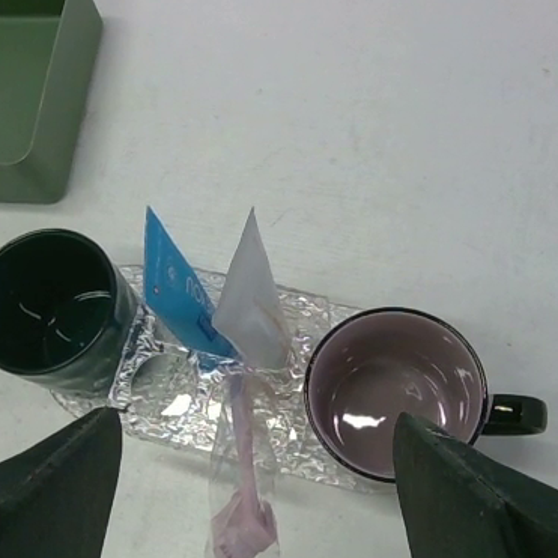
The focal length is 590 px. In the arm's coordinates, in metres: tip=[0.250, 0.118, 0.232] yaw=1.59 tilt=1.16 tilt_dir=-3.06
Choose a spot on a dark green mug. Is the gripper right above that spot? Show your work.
Dark green mug: pixel (47, 307)
Where the gripper would land: (311, 486)
Offset right in the image ≈ -0.174 m
Offset up in the image ≈ 0.117 m
Image right, in the arm's axes = (cos(yaw), sin(yaw)) = (cos(1.59), sin(1.59)) = (-0.019, 1.000)
Image up, in the arm's axes = (-sin(yaw), cos(yaw)) = (-1.000, -0.019)
Move = offset right · image right + offset up · image up = -0.174 · (-0.019, 1.000) + 0.117 · (-1.000, -0.019) = (-0.114, -0.176) m
New position = tip + move = (0.250, 0.118) + (-0.114, -0.176) = (0.136, -0.058) m
Distance to move = √((-0.114)² + (-0.176)²) = 0.210 m
Lined up (within 0.02 m)? 0.210 ≥ 0.02, so no
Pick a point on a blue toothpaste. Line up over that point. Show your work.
Blue toothpaste: pixel (176, 298)
Where the gripper would land: (311, 486)
Offset right in the image ≈ -0.054 m
Offset up in the image ≈ 0.077 m
Image right, in the arm's axes = (cos(yaw), sin(yaw)) = (cos(1.59), sin(1.59)) = (-0.019, 1.000)
Image up, in the arm's axes = (-sin(yaw), cos(yaw)) = (-1.000, -0.019)
Move = offset right · image right + offset up · image up = -0.054 · (-0.019, 1.000) + 0.077 · (-1.000, -0.019) = (-0.076, -0.055) m
New position = tip + move = (0.250, 0.118) + (-0.076, -0.055) = (0.174, 0.063) m
Distance to move = √((-0.076)² + (-0.055)²) = 0.094 m
Lined up already (within 0.02 m)? 0.094 ≥ 0.02, so no
